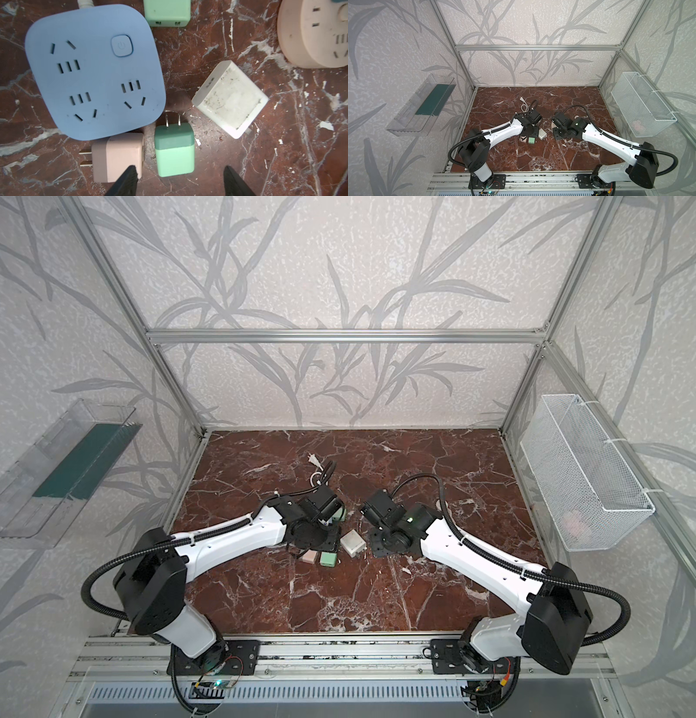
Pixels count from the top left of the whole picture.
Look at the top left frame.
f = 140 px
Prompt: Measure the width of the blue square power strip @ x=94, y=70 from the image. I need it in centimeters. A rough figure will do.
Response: Somewhere near 10 centimeters.

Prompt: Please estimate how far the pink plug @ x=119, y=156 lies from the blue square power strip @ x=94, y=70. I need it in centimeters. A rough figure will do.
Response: Looks like 8 centimeters.

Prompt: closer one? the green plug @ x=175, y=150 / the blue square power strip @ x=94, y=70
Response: I'd say the blue square power strip.

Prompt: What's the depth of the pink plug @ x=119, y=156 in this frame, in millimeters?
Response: Depth: 131 millimeters.

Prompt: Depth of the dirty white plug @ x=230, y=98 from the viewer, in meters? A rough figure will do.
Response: Its depth is about 0.13 meters.

